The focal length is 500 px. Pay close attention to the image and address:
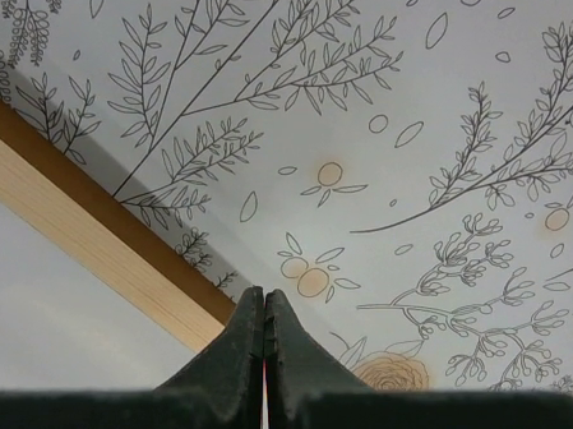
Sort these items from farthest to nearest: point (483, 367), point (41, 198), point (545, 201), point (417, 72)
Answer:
point (483, 367) → point (545, 201) → point (417, 72) → point (41, 198)

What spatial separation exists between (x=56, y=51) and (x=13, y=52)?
0.48 inches

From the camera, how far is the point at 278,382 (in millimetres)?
80

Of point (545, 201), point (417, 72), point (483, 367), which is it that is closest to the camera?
point (417, 72)

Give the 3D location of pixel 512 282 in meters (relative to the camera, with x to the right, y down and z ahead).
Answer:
(0.090, 0.027, 0.199)

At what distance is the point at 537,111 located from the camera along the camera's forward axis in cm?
17.2

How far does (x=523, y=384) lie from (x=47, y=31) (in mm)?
231

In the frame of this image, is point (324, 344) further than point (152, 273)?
Yes

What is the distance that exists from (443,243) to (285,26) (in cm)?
9.6

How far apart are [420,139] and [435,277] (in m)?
0.056

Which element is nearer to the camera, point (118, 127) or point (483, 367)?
point (118, 127)

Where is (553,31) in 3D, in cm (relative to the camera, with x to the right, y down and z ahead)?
(8.4, -5.7, 16.2)

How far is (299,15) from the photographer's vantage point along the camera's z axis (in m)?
0.149

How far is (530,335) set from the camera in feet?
0.694

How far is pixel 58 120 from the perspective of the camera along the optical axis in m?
0.151

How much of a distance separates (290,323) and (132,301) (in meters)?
0.067

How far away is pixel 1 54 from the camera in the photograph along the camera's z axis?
14.2 cm

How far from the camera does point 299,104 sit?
16.0 centimetres

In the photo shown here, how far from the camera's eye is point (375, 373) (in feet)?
0.683

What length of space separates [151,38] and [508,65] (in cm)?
11.2

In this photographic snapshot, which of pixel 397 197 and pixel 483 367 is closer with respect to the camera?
pixel 397 197

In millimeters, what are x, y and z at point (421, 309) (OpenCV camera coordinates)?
(54, 38, 198)

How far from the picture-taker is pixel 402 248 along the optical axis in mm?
186
